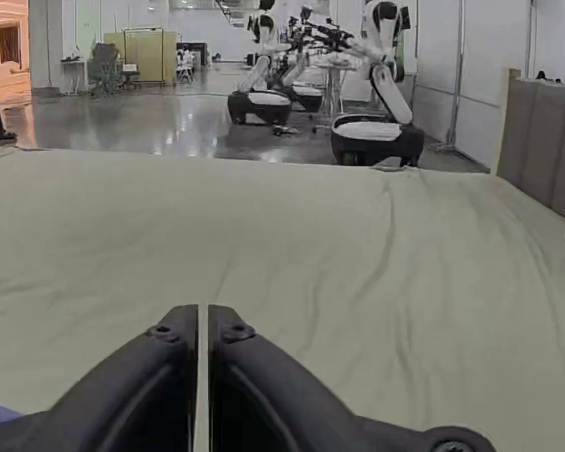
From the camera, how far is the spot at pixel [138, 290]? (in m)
roughly 0.490 meters
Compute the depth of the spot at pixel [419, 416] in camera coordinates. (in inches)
roughly 13.7 inches
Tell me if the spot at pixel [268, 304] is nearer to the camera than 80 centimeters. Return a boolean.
true
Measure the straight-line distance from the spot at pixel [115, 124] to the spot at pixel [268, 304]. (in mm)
roughly 4149 millimeters
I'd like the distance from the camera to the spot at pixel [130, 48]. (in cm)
roughly 635.2 centimeters
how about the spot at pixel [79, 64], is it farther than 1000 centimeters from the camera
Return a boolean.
false
